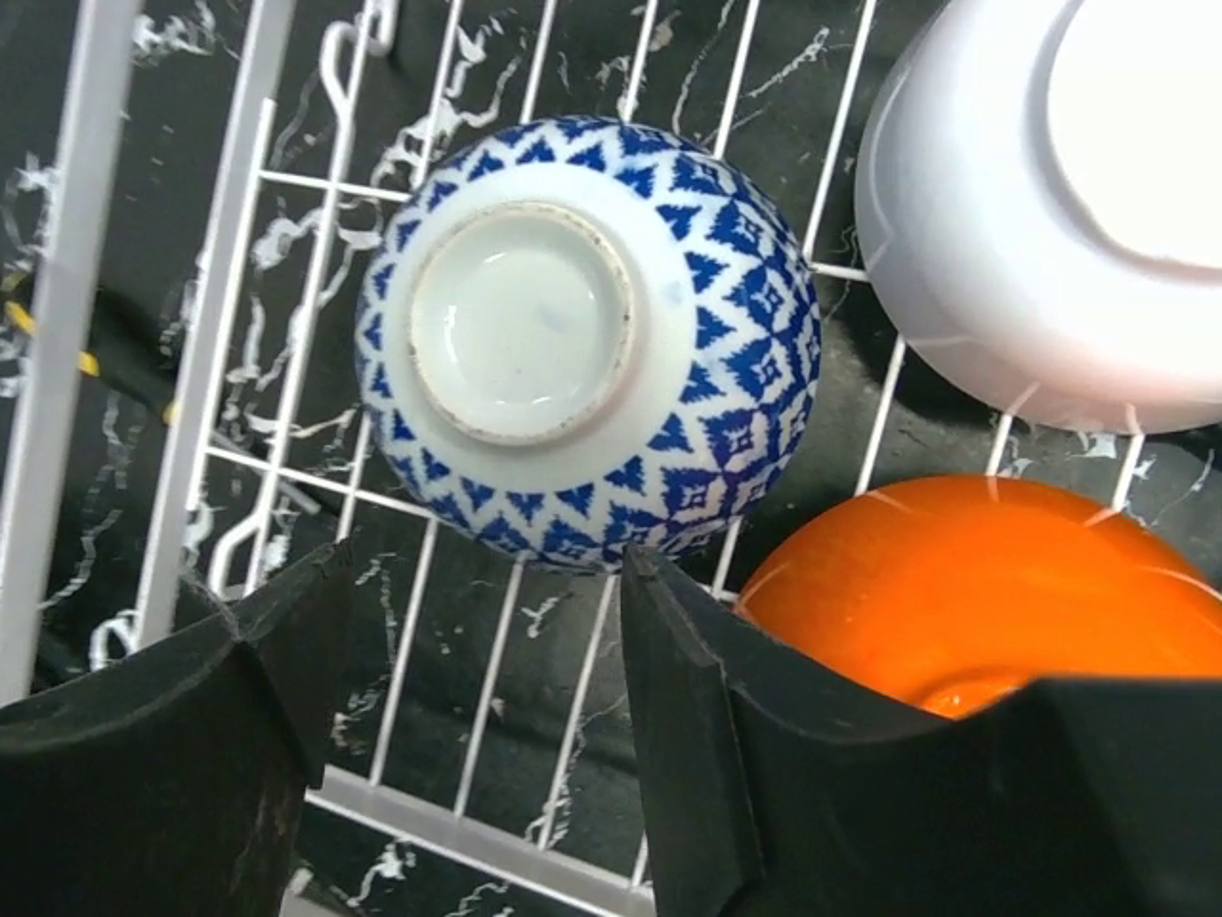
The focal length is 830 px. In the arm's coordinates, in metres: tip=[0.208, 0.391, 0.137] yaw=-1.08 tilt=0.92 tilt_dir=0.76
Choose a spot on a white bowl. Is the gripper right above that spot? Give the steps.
White bowl: pixel (1093, 182)
Spot straight below the gripper: (543, 545)
Error right in the picture ≈ 0.101 m
Error up in the picture ≈ 0.064 m
Picture right, in the arm's axes = (cos(yaw), sin(yaw)) = (cos(-1.08), sin(-1.08)) = (0.471, -0.882)
Picture up, in the arm's axes = (-sin(yaw), cos(yaw)) = (0.882, 0.471)
Move = error right × picture right + error up × picture up = 0.101 × (0.471, -0.882) + 0.064 × (0.882, 0.471) = (0.104, -0.059) m
New position = tip + move = (0.208, 0.391) + (0.104, -0.059) = (0.312, 0.332) m
Length of the move = √(0.104² + (-0.059)²) = 0.120 m
Lined up (within 0.02 m)? 0.120 ≥ 0.02, so no
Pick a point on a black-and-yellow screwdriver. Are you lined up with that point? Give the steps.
Black-and-yellow screwdriver: pixel (121, 362)
Spot straight below the gripper: (543, 545)
Error right in the picture ≈ -0.177 m
Error up in the picture ≈ 0.056 m
Picture right, in the arm's axes = (cos(yaw), sin(yaw)) = (cos(-1.08), sin(-1.08)) = (0.471, -0.882)
Picture up, in the arm's axes = (-sin(yaw), cos(yaw)) = (0.882, 0.471)
Move = error right × picture right + error up × picture up = -0.177 × (0.471, -0.882) + 0.056 × (0.882, 0.471) = (-0.034, 0.182) m
New position = tip + move = (0.208, 0.391) + (-0.034, 0.182) = (0.174, 0.573) m
Length of the move = √((-0.034)² + 0.182²) = 0.185 m
Lined up (within 0.02 m)? 0.185 ≥ 0.02, so no
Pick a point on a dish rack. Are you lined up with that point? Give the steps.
Dish rack: pixel (413, 820)
Spot straight below the gripper: (543, 545)
Error right in the picture ≈ -0.074 m
Error up in the picture ≈ -0.106 m
Picture right, in the arm's axes = (cos(yaw), sin(yaw)) = (cos(-1.08), sin(-1.08)) = (0.471, -0.882)
Picture up, in the arm's axes = (-sin(yaw), cos(yaw)) = (0.882, 0.471)
Move = error right × picture right + error up × picture up = -0.074 × (0.471, -0.882) + (-0.106) × (0.882, 0.471) = (-0.128, 0.015) m
New position = tip + move = (0.208, 0.391) + (-0.128, 0.015) = (0.080, 0.406) m
Length of the move = √((-0.128)² + 0.015²) = 0.129 m
Lined up (within 0.02 m)? 0.129 ≥ 0.02, so no
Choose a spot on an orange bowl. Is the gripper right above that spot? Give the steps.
Orange bowl: pixel (970, 583)
Spot straight below the gripper: (543, 545)
Error right in the picture ≈ 0.085 m
Error up in the picture ≈ -0.005 m
Picture right, in the arm's axes = (cos(yaw), sin(yaw)) = (cos(-1.08), sin(-1.08)) = (0.471, -0.882)
Picture up, in the arm's axes = (-sin(yaw), cos(yaw)) = (0.882, 0.471)
Move = error right × picture right + error up × picture up = 0.085 × (0.471, -0.882) + (-0.005) × (0.882, 0.471) = (0.036, -0.077) m
New position = tip + move = (0.208, 0.391) + (0.036, -0.077) = (0.244, 0.314) m
Length of the move = √(0.036² + (-0.077)²) = 0.085 m
Lined up (within 0.02 m)? 0.085 ≥ 0.02, so no
